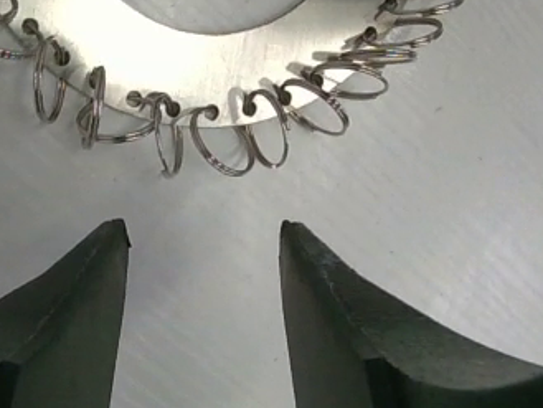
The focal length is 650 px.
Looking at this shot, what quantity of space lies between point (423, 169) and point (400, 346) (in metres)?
0.139

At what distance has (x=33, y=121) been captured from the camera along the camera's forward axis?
0.556 feet

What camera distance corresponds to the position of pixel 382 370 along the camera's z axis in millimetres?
72

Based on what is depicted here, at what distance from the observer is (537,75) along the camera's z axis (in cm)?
22.4

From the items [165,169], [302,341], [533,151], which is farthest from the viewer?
[533,151]

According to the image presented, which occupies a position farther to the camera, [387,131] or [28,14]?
[387,131]

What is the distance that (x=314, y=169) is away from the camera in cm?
20.1

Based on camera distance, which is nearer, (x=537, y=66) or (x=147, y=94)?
(x=147, y=94)

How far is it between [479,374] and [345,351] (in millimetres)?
21

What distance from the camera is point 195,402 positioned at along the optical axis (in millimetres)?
200

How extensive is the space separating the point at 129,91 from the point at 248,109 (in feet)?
0.115

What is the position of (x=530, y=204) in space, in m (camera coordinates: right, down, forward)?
(0.088, 0.000, 0.231)

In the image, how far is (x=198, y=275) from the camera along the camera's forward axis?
193 millimetres

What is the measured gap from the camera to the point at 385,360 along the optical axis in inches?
2.95

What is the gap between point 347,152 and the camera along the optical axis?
0.204 meters

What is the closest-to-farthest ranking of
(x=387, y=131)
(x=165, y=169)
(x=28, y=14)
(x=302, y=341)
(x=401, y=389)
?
(x=401, y=389) < (x=302, y=341) < (x=28, y=14) < (x=165, y=169) < (x=387, y=131)

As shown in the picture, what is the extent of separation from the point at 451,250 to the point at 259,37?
0.096m

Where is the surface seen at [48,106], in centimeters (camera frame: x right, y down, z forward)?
(-6.1, -2.6, 17.0)

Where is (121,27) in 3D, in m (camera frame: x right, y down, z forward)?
(-0.041, -0.049, 0.173)

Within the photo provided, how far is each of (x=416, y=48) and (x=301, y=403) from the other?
0.124m

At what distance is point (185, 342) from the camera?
7.69 inches

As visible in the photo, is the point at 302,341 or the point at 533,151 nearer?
the point at 302,341

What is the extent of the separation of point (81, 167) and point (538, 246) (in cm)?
15.9
